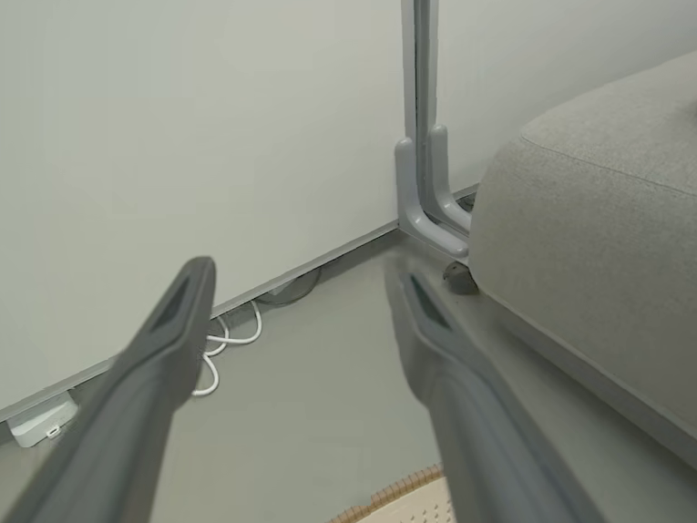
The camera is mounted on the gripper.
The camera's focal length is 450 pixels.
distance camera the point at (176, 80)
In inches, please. Close to 21 in.
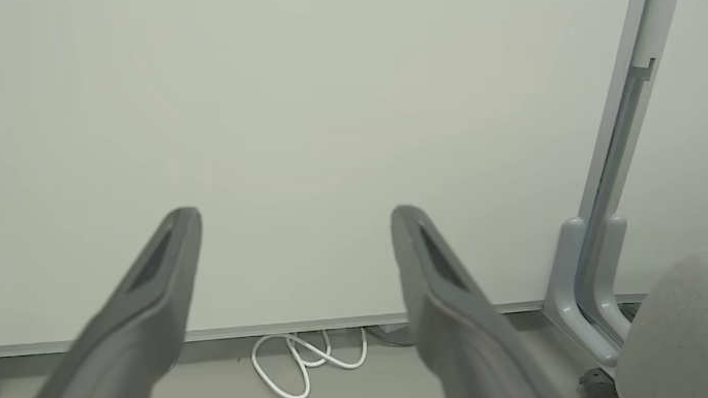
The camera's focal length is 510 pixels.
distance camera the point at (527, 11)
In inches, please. Close to 28 in.
